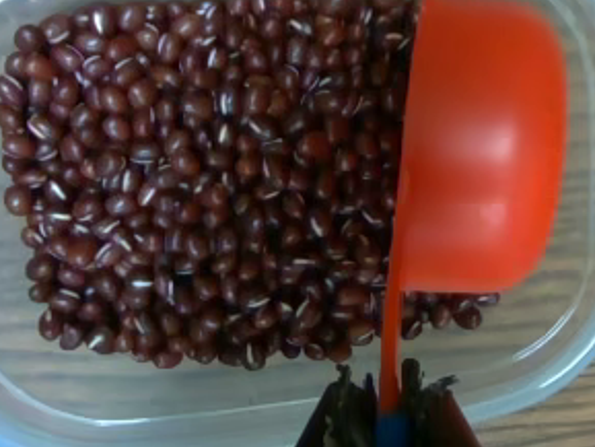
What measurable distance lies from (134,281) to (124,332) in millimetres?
15

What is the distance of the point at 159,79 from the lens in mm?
164

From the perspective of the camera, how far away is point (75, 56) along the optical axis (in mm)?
162

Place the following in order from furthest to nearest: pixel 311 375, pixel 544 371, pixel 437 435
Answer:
1. pixel 311 375
2. pixel 544 371
3. pixel 437 435

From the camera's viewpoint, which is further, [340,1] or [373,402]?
[340,1]

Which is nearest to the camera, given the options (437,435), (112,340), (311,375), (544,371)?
(437,435)

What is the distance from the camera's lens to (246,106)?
164 mm

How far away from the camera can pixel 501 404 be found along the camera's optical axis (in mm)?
156

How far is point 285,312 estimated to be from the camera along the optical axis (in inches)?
6.84

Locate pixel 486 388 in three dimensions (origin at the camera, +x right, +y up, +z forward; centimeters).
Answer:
(4.6, -4.0, 15.8)

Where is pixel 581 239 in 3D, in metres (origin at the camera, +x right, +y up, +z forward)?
(0.100, -0.006, 0.223)

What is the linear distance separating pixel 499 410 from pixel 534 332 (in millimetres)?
88

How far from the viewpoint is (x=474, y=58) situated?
0.418 feet

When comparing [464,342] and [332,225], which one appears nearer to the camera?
[332,225]

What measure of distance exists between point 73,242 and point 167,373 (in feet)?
0.24

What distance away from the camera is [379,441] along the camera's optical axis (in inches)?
2.94

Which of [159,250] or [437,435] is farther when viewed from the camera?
[159,250]

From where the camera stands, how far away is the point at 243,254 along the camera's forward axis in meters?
0.17

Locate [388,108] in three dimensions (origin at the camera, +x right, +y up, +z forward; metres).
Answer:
(0.023, 0.030, 0.169)

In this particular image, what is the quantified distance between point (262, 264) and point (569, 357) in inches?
3.08

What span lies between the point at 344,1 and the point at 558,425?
0.18 meters

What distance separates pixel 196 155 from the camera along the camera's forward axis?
0.542 feet

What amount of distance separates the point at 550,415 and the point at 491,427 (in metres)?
0.02
